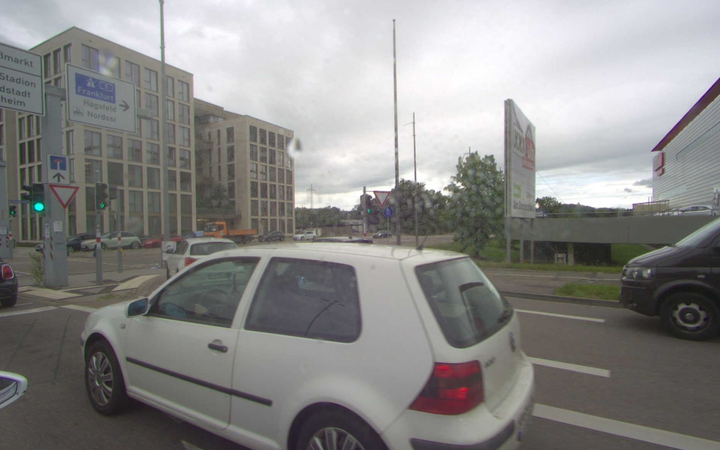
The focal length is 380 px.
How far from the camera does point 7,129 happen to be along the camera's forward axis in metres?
58.1

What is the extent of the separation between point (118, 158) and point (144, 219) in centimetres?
879

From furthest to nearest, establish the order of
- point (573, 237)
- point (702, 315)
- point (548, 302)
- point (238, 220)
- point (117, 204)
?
1. point (238, 220)
2. point (573, 237)
3. point (117, 204)
4. point (548, 302)
5. point (702, 315)

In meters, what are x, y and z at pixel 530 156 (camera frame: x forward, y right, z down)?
(16.99, 7.70, -2.96)

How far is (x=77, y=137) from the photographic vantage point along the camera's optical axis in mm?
48310

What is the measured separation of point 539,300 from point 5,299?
12113 millimetres

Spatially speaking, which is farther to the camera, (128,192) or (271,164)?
(271,164)

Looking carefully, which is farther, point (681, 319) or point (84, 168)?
point (84, 168)

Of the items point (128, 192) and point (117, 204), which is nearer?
point (117, 204)

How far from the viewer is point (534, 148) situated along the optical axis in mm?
17574

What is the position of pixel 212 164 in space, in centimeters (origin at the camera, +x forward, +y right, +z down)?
(7805, -3041, -1204)

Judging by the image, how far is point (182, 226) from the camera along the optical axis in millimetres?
60527

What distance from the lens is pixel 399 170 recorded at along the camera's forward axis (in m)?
16.3

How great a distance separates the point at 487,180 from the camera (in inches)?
1177

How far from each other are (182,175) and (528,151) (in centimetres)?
5726

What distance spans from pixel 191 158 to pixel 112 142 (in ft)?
40.1

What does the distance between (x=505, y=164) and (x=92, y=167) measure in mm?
59962

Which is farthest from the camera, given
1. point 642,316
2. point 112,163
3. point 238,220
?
point 238,220

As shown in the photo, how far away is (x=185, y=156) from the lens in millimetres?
61324

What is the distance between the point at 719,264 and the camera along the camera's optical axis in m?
5.23

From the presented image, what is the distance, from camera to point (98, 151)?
50.4m

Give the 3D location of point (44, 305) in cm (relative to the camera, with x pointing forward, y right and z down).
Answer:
(842, -708, 174)

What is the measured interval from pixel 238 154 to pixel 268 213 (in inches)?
500
